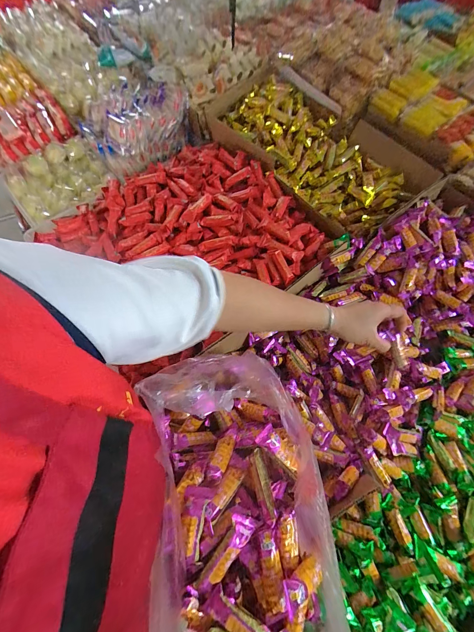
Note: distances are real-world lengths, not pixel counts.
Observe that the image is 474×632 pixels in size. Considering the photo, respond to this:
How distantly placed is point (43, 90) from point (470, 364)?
151.5cm

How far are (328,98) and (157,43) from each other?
2.023 ft

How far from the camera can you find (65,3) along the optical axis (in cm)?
113.4

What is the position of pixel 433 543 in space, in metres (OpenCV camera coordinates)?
(0.311, 0.360, 0.446)

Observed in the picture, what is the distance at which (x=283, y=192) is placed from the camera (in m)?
0.681

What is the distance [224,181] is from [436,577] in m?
0.814

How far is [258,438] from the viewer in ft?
1.148

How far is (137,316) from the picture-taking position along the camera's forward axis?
0.842ft

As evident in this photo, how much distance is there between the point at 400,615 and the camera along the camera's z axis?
34.7cm

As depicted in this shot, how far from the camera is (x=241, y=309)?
390mm

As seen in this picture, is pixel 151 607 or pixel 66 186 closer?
pixel 151 607

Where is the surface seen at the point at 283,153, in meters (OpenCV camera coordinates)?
(0.121, -0.427, 0.739)

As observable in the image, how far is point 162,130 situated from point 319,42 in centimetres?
46.4

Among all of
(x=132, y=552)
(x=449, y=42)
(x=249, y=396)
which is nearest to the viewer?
(x=132, y=552)

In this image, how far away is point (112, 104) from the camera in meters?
0.859

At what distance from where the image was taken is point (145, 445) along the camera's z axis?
0.917 feet

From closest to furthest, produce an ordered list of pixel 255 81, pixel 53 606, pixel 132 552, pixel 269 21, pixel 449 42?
pixel 53 606
pixel 132 552
pixel 255 81
pixel 449 42
pixel 269 21

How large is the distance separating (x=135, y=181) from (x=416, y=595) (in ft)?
3.059

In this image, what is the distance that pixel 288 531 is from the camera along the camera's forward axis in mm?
317

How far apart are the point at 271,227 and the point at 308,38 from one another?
520 millimetres

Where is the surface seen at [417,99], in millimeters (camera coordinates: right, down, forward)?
(446, -537, 697)

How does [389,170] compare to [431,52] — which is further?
[431,52]

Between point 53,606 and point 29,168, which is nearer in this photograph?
point 53,606
